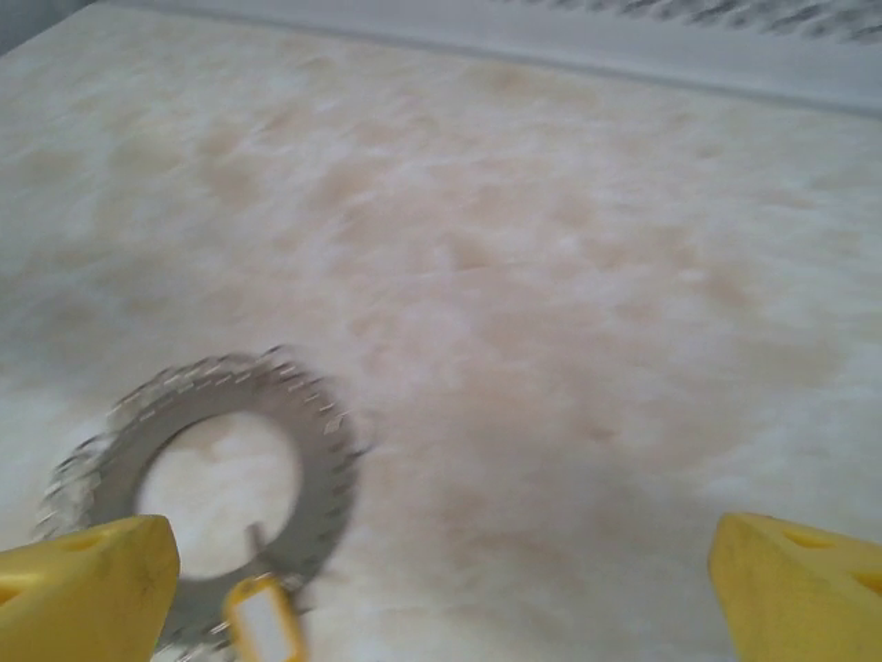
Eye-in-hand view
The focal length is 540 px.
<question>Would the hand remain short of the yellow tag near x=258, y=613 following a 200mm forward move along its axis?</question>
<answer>Nope.</answer>
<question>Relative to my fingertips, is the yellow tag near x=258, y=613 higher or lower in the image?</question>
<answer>The yellow tag near x=258, y=613 is lower in the image.</answer>
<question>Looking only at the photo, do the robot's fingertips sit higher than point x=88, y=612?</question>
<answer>Yep.</answer>
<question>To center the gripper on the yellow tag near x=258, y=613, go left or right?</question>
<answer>Easy: left.</answer>
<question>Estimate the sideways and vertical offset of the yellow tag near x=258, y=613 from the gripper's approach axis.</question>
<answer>It's 77mm to the left and 131mm down.</answer>
